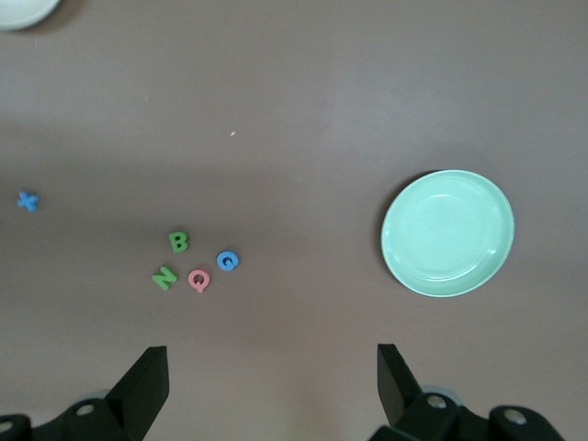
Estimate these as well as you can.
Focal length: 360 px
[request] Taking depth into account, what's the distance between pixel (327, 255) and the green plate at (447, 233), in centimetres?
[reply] I get 19.0 cm.
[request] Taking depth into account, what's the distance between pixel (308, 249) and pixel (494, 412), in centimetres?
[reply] I get 46.4 cm.
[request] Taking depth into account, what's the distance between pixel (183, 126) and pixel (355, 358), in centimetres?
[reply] I get 46.6 cm.
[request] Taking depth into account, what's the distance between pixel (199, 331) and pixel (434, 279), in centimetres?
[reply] I get 39.2 cm.
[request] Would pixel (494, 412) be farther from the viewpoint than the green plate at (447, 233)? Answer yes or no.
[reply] no
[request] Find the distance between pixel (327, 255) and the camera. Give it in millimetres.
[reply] Depth: 563 mm.
